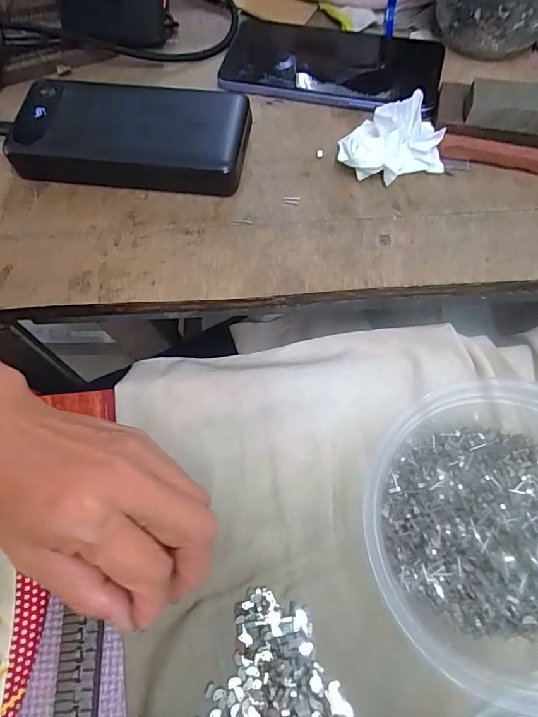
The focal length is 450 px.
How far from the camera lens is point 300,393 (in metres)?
0.281

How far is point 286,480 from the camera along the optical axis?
0.257 meters

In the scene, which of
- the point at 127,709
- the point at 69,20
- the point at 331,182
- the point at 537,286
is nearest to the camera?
the point at 127,709

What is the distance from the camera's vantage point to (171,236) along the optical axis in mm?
292

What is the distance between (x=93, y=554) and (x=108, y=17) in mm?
389

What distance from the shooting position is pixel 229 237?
293 mm

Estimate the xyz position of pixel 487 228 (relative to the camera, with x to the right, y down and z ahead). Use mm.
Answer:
(140, -83, 291)

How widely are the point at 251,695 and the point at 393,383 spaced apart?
183mm

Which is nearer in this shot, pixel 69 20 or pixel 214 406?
pixel 214 406

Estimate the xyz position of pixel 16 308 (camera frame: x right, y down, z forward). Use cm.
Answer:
(-15.5, -3.0, 27.9)

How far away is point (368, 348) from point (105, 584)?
202 mm

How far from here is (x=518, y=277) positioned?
274mm

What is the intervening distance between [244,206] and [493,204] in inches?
6.41

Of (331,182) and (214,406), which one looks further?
(331,182)

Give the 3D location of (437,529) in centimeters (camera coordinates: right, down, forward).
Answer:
(8.5, 8.6, 22.9)

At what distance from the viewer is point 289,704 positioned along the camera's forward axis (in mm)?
211

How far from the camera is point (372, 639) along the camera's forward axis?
22.6cm

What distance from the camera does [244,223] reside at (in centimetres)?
29.6

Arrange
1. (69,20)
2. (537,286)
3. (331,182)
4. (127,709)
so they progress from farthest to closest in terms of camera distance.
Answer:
1. (69,20)
2. (331,182)
3. (537,286)
4. (127,709)

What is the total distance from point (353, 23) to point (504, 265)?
235 millimetres

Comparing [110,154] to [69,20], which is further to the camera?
[69,20]

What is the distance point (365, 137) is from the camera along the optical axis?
293 mm

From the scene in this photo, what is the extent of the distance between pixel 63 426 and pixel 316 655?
0.541ft
